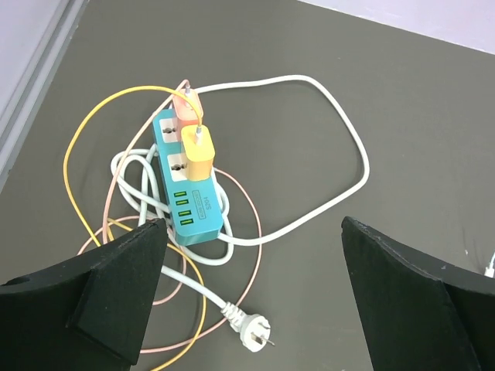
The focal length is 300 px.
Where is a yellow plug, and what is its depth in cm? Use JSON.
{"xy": [199, 154], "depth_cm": 29.0}
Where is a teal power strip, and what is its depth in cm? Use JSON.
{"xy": [191, 200], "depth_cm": 31.2}
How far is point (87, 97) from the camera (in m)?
0.387
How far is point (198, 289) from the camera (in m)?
0.310
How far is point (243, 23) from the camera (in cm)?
48.1
